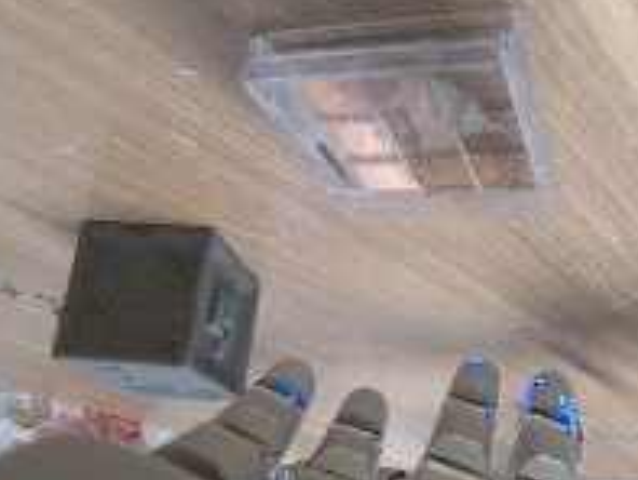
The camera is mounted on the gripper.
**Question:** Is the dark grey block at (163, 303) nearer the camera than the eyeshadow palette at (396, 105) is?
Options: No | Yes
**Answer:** No

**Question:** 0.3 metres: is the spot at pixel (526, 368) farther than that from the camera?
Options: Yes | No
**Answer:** Yes

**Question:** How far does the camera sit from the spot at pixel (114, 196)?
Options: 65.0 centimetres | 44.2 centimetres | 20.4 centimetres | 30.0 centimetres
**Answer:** 30.0 centimetres

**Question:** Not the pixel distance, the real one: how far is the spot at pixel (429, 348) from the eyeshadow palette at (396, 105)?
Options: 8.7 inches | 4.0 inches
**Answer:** 8.7 inches

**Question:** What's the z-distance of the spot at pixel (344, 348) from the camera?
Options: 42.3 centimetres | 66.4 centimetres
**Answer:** 42.3 centimetres

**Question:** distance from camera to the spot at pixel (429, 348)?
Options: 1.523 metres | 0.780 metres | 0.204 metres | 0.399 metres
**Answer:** 0.399 metres

